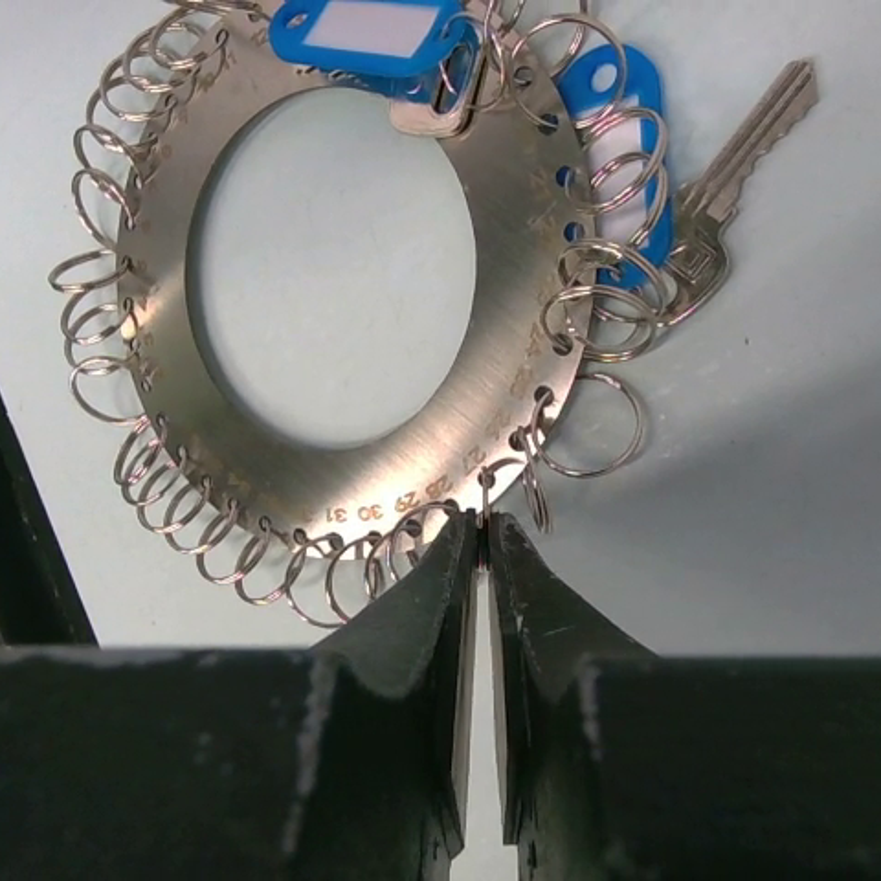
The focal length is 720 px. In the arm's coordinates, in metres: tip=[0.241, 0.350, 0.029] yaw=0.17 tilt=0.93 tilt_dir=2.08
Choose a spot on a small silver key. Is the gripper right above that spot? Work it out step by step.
Small silver key: at (709, 200)
Going straight down, the gripper lands at: (506, 518)
Offset right in the image ≈ 0.044 m
Offset up in the image ≈ 0.063 m
Image right, in the arm's axes = (cos(yaw), sin(yaw)) = (cos(0.17), sin(0.17)) = (0.986, 0.169)
Image up, in the arm's axes = (-sin(yaw), cos(yaw)) = (-0.169, 0.986)
Move = offset right × image right + offset up × image up = 0.044 × (0.986, 0.169) + 0.063 × (-0.169, 0.986) = (0.033, 0.070) m
New position = tip + move = (0.241, 0.350) + (0.033, 0.070) = (0.274, 0.420) m
Distance to move = √(0.033² + 0.070²) = 0.077 m
Lined up (within 0.02 m)? 0.077 ≥ 0.02, so no
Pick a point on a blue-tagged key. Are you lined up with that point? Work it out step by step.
Blue-tagged key: at (391, 44)
Going straight down, the gripper lands at: (506, 518)
Offset right in the image ≈ -0.018 m
Offset up in the image ≈ 0.102 m
Image right, in the arm's axes = (cos(yaw), sin(yaw)) = (cos(0.17), sin(0.17)) = (0.986, 0.169)
Image up, in the arm's axes = (-sin(yaw), cos(yaw)) = (-0.169, 0.986)
Move = offset right × image right + offset up × image up = -0.018 × (0.986, 0.169) + 0.102 × (-0.169, 0.986) = (-0.035, 0.098) m
New position = tip + move = (0.241, 0.350) + (-0.035, 0.098) = (0.206, 0.448) m
Distance to move = √((-0.035)² + 0.098²) = 0.104 m
Lined up (within 0.02 m)? 0.104 ≥ 0.02, so no
